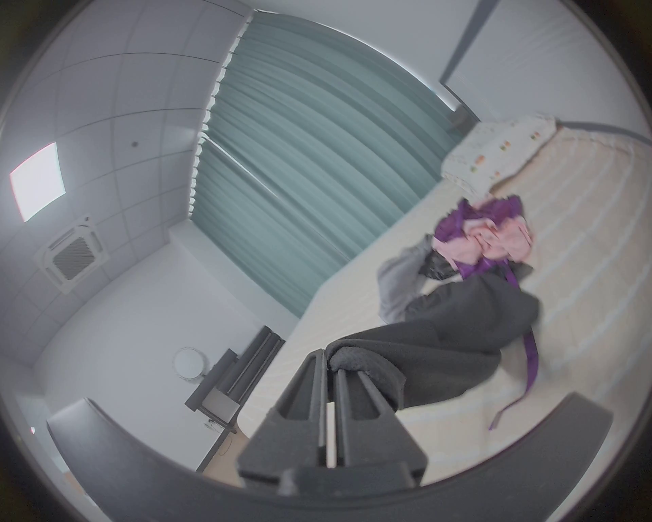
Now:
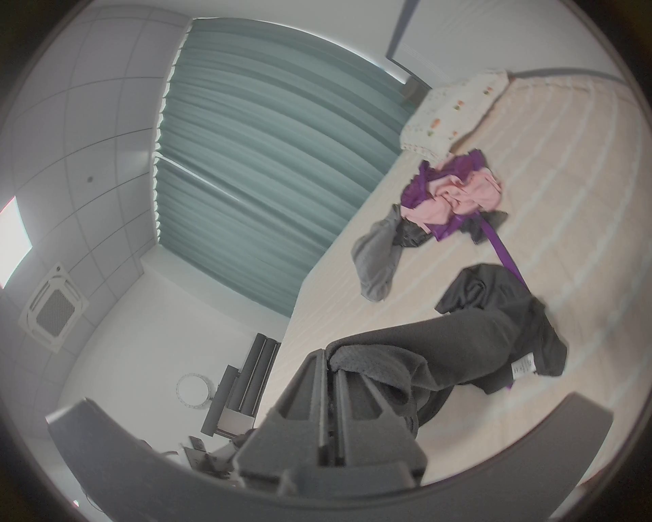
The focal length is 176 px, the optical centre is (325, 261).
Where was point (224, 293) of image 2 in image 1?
[240, 280]
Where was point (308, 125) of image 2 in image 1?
[355, 136]
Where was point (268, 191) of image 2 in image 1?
[304, 192]
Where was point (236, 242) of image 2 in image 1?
[263, 234]
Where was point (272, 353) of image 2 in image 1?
[274, 347]
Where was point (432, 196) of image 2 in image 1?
[465, 234]
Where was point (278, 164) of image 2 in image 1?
[319, 168]
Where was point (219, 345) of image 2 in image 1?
[224, 328]
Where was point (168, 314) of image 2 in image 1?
[183, 287]
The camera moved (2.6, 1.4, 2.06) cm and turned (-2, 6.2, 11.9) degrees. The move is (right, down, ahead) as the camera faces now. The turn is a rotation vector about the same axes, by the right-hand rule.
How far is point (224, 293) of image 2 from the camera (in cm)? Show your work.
Same point in image 1: (240, 280)
Lens distortion: too large to triangulate
Depth by eye ≈ 264.1 cm
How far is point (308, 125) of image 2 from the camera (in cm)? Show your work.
Same point in image 1: (355, 136)
Lens distortion: too large to triangulate
Depth by eye ≈ 124.1 cm
